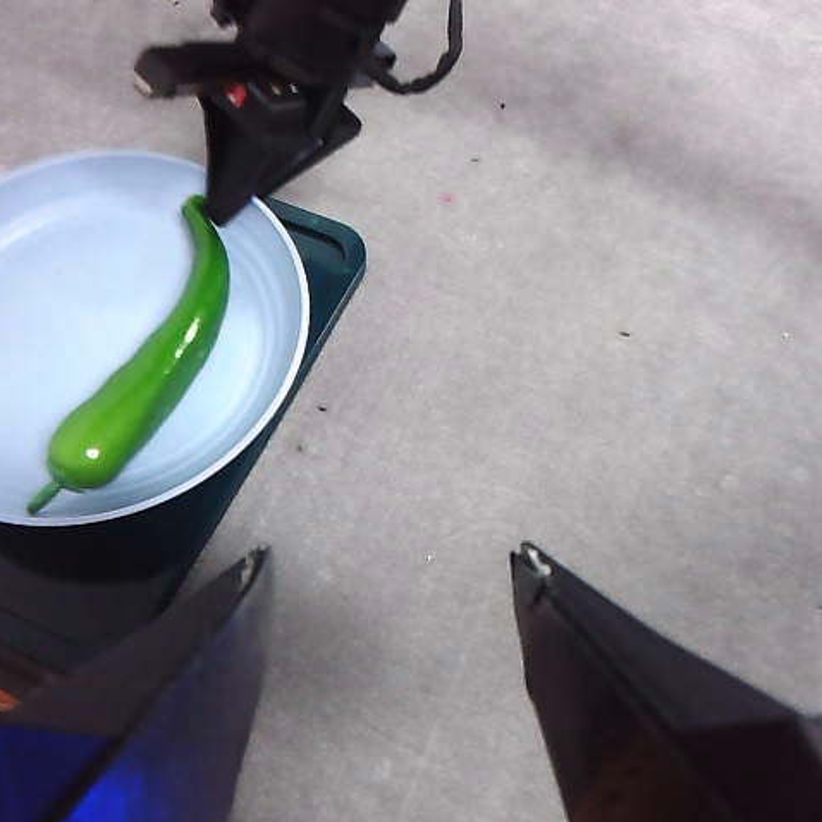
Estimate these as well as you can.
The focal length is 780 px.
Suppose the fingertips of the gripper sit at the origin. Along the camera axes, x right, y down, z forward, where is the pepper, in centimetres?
-12.0, -2.2, 19.9
